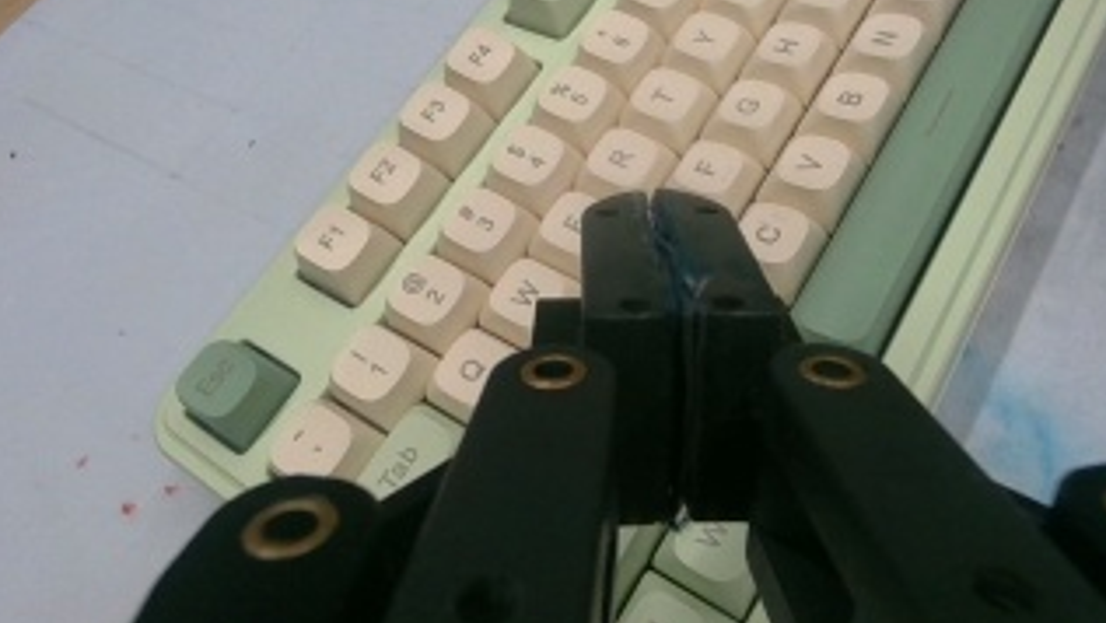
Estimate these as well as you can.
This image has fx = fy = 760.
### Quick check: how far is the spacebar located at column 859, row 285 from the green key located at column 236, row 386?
12.5 centimetres.

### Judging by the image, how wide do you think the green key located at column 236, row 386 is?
1.9 centimetres.

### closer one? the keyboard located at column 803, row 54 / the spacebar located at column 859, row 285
The spacebar.

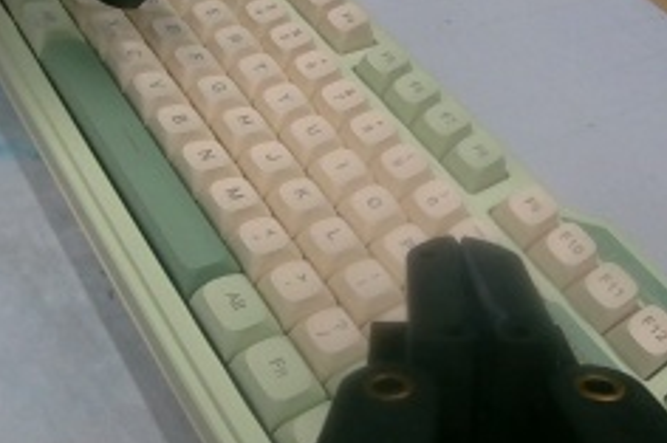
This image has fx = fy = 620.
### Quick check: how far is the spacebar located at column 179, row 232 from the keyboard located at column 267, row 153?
4.3 centimetres.

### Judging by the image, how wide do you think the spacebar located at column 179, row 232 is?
1.7 centimetres.

